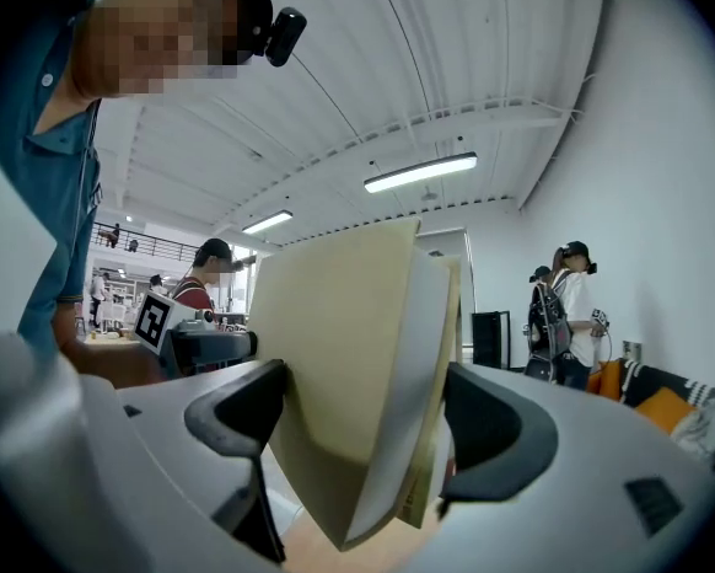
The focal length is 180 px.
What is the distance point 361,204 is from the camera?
2.910 m

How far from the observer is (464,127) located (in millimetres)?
1133

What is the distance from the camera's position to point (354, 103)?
1.145 m

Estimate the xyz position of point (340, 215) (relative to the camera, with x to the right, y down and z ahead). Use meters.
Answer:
(-0.314, -1.310, 3.287)

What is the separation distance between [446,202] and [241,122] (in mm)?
3054

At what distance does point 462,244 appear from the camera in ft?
9.884

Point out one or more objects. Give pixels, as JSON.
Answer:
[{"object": "page block", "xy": [339, 395]}]

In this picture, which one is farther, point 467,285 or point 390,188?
point 467,285

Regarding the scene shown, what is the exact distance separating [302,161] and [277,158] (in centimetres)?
29.7

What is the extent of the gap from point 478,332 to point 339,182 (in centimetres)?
287.6

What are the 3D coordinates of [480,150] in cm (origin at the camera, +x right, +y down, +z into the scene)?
(139.1, -152.2, 153.4)

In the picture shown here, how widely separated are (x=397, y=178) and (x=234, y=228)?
3509 millimetres

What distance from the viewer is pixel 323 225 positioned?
369.9cm

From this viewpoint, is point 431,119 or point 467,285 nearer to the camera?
point 431,119

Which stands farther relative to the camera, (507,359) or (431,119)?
(507,359)

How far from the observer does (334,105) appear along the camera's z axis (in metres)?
1.149

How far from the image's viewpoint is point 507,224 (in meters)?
2.494

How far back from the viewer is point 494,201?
257.5cm
